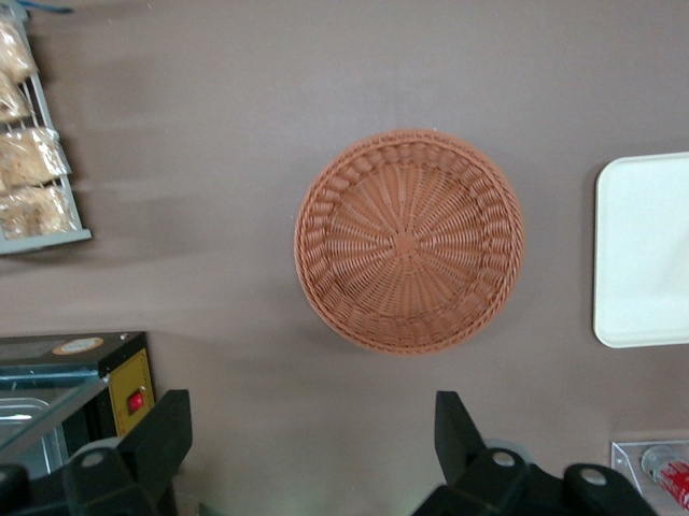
What's the camera depth reading for pixel (484,181) in cm?
52.8 cm
What's the camera depth reading for pixel (478,395) in cm?
62.7 cm
How far away does pixel (470,185) sit from the point where this was shot in cm?
54.9 cm
From this vantage point, how far off is pixel (538,259) in cm?
58.5 cm
how far between pixel (478,395) and pixel (538,259)
Use cm.
22.0 cm
Where along the depth axis is pixel (603,342), counting from the camera in cm?
59.9 cm
From this vantage point, how far off is pixel (143,331) in cm?
63.0 cm
